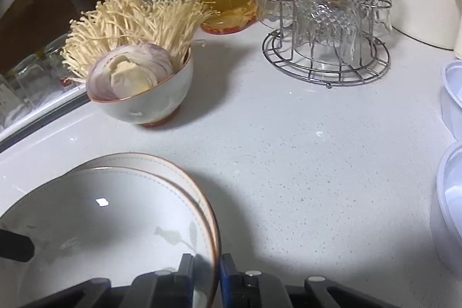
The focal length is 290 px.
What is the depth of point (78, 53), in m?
0.273
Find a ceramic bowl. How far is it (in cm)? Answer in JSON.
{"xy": [152, 107], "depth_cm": 26.4}
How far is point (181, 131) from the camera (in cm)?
29.9
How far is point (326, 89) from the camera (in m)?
0.284
